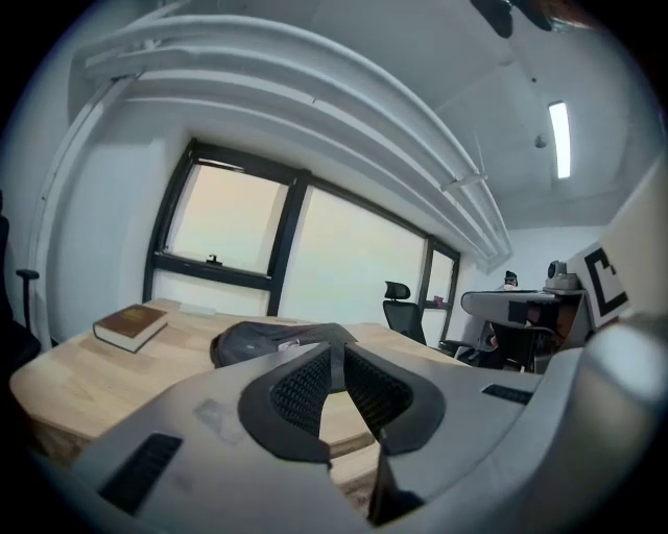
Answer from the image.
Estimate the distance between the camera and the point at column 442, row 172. Estimated at 982 mm.
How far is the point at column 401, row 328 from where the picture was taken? Its depth is about 1204 mm.
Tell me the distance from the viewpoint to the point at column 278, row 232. Estimated at 1036 mm.
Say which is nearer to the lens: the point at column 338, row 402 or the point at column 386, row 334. The nearer one is the point at column 338, row 402.
